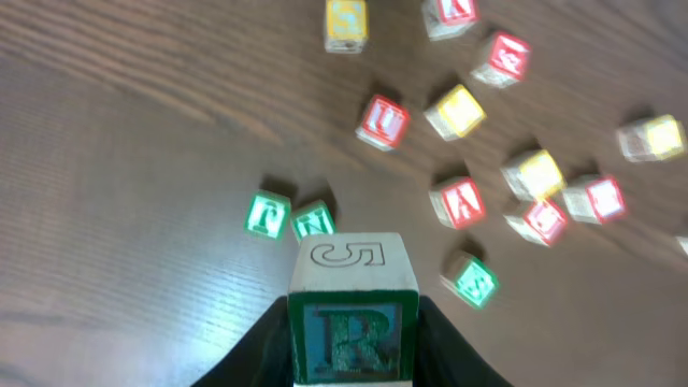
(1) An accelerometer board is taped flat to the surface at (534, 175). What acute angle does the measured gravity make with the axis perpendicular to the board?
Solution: 4 degrees.
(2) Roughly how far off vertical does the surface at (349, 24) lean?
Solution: 87 degrees.
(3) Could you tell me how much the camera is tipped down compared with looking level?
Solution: 82 degrees.
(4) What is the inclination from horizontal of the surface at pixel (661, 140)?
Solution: 4 degrees.
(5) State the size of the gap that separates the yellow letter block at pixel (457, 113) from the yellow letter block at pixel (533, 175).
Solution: 0.051 m.
